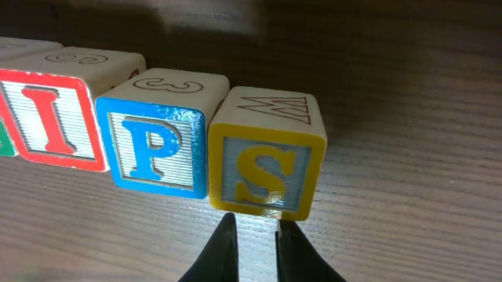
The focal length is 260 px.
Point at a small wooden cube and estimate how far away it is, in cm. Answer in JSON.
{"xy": [267, 133], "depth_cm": 6.2}
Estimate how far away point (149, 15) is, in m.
0.081
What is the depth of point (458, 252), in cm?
11.2
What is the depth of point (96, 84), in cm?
6.5
